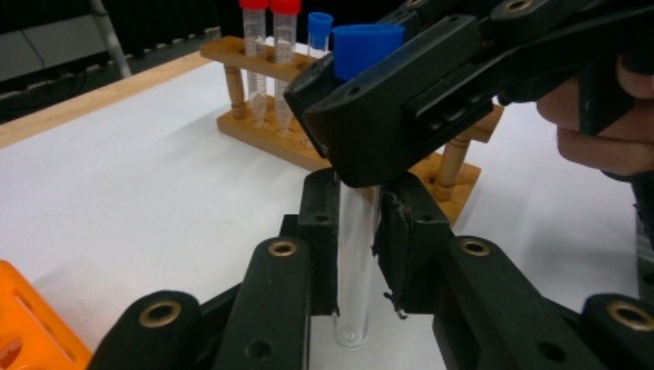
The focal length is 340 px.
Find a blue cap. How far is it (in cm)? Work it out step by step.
Position in the image: (366, 42)
Edge pixels: (333, 54), (393, 50)
Apparent size = sqrt((393 - 333)^2 + (54 - 50)^2) = 60 px
True size: about 1.4 cm
Distance = focal length * true size / apparent size = 340 * 1.4 / 60 = 7.9 cm
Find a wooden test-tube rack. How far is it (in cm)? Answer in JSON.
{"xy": [448, 176], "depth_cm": 23.1}
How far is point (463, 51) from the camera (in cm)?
7.2
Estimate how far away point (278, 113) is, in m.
0.295
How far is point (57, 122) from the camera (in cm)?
38.5
